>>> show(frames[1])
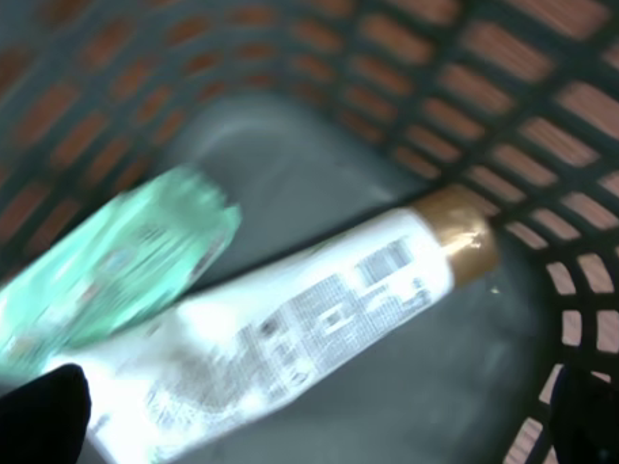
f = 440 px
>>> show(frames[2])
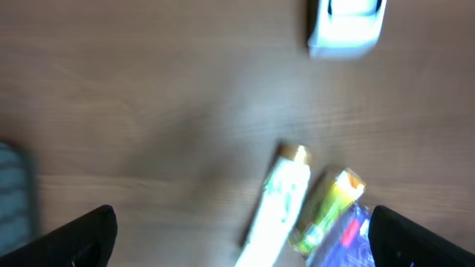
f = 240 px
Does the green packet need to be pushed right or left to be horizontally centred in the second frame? left
